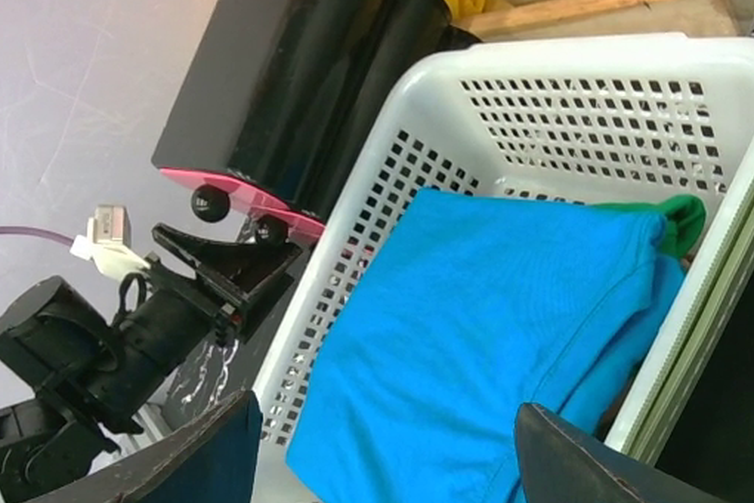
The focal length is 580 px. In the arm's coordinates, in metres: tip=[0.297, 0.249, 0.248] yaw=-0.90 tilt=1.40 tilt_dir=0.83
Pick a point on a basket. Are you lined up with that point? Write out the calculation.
Basket: pixel (655, 117)
Spot straight below the gripper: (607, 493)
Offset right in the image ≈ 0.053 m
Offset up in the image ≈ 0.189 m
Image right, in the arm's axes = (cos(yaw), sin(yaw)) = (cos(-0.90), sin(-0.90)) = (0.622, -0.783)
Image up, in the arm's axes = (-sin(yaw), cos(yaw)) = (0.783, 0.622)
Move = offset right × image right + offset up × image up = 0.053 × (0.622, -0.783) + 0.189 × (0.783, 0.622) = (0.181, 0.076) m
New position = tip + move = (0.297, 0.249) + (0.181, 0.076) = (0.478, 0.325) m
Length of the move = √(0.181² + 0.076²) = 0.196 m
Lined up (within 0.02 m)? 0.196 ≥ 0.02, so no
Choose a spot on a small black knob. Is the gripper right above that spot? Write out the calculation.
Small black knob: pixel (209, 200)
Spot straight below the gripper: (607, 493)
Offset right in the image ≈ -0.242 m
Offset up in the image ≈ 0.247 m
Image right, in the arm's axes = (cos(yaw), sin(yaw)) = (cos(-0.90), sin(-0.90)) = (0.622, -0.783)
Image up, in the arm's axes = (-sin(yaw), cos(yaw)) = (0.783, 0.622)
Move = offset right × image right + offset up × image up = -0.242 × (0.622, -0.783) + 0.247 × (0.783, 0.622) = (0.043, 0.343) m
New position = tip + move = (0.297, 0.249) + (0.043, 0.343) = (0.340, 0.592) m
Length of the move = √(0.043² + 0.343²) = 0.346 m
Lined up (within 0.02 m)? 0.346 ≥ 0.02, so no
